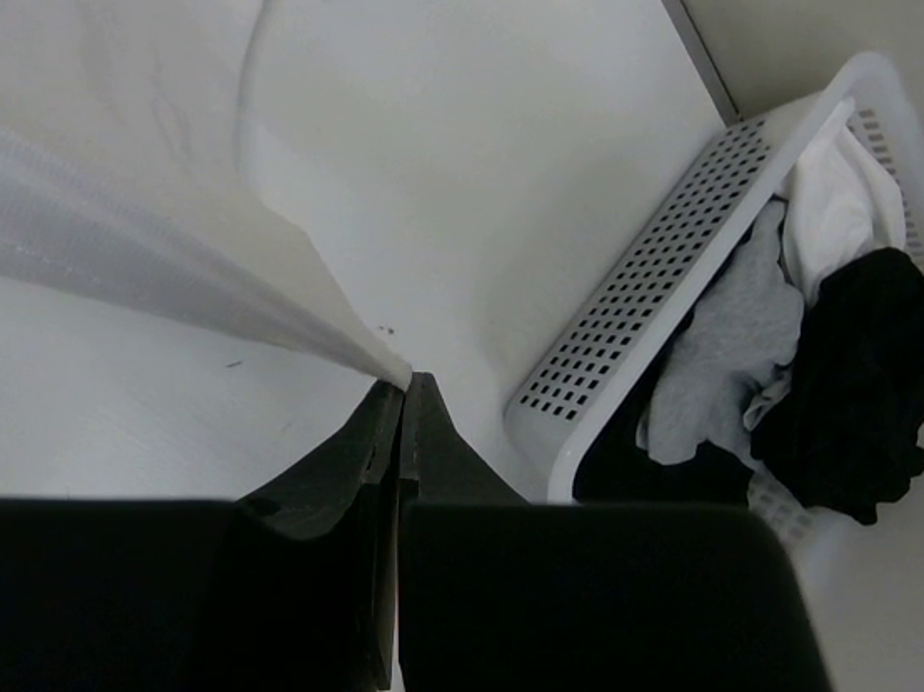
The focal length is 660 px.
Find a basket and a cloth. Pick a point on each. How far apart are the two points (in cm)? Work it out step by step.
Basket: at (561, 407), depth: about 37.0 cm
Cloth: at (839, 441), depth: about 38.9 cm
Difference across the image: about 17.4 cm
Depth difference = 38.9 - 37.0 = 1.9 cm
Total distance = sqrt(difference across the image^2 + depth difference^2) = sqrt(17.4^2 + 1.9^2) = 17.5 cm
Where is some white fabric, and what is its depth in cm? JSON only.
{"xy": [87, 30], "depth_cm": 27.7}
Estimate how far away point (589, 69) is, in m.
0.415
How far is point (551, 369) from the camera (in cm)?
40.7
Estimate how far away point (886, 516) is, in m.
0.455
